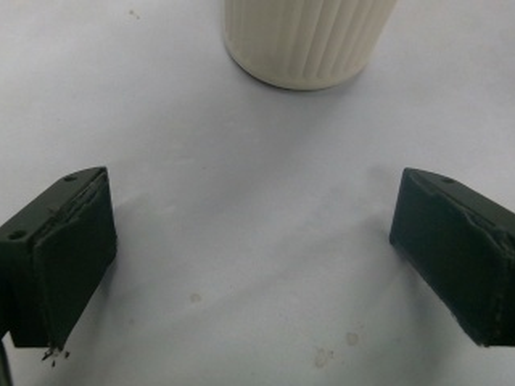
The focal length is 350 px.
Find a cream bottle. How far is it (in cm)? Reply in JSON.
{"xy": [309, 41], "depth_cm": 10.7}
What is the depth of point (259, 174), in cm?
11.2
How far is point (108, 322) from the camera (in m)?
0.094
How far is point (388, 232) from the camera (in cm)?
10.5
